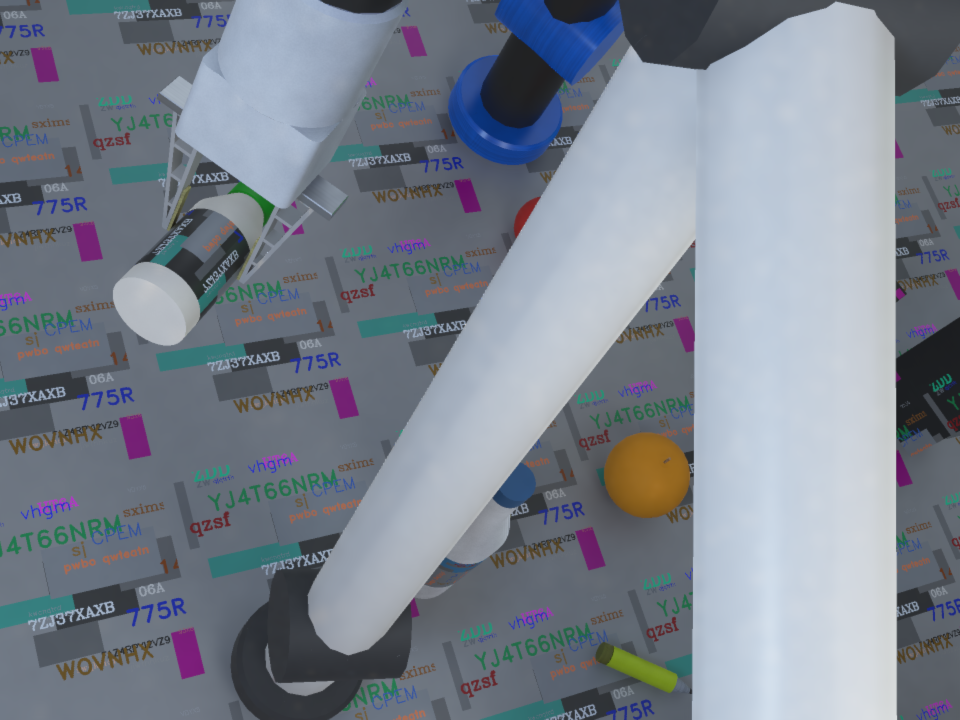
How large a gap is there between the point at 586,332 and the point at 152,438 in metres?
0.638

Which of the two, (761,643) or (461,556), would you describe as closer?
(761,643)

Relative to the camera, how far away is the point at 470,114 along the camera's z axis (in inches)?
50.91

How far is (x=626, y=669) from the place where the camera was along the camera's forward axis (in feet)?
3.713

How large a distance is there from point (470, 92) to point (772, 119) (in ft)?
3.122

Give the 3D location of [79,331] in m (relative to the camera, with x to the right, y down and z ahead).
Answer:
(-0.342, -0.024, 1.103)

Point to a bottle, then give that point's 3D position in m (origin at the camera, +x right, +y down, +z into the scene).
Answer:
[191, 265], at (-0.165, -0.054, 0.738)

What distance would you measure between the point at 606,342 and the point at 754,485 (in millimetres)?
188

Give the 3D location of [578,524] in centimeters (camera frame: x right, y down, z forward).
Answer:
(9.1, 15.2, 118.9)

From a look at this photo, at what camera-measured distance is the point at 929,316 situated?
1440mm

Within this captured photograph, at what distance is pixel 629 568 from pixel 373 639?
38.1 cm

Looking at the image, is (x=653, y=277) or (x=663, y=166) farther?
(x=653, y=277)

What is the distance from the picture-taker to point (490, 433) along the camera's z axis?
2.028 feet

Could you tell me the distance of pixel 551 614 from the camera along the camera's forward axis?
3.755ft

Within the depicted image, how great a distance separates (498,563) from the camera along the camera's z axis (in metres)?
1.147

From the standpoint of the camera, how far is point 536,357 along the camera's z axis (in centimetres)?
56.0

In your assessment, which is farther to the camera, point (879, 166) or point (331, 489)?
point (331, 489)

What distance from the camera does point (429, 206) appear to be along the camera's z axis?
50.19 inches
